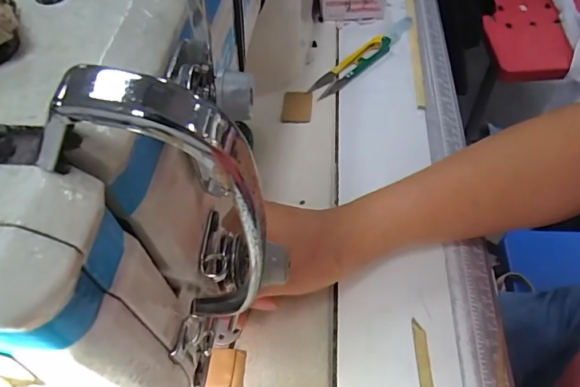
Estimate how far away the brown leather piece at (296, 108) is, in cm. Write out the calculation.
Endpoints: (281, 108), (312, 108)
Actual size ≈ 2.8 cm
Size in the image = 312 - 281 = 31 px
Focal length ≈ 460 px
Depth = focal length * actual size / size in the image = 460 * 2.8 / 31 = 41.5 cm
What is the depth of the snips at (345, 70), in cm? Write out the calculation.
Endpoints: (311, 93), (385, 35)
Actual size ≈ 9.0 cm
Size in the image = sqrt((385 - 311)^2 + (93 - 35)^2) = 94 px
Depth = focal length * actual size / size in the image = 460 * 9.0 / 94 = 44.0 cm
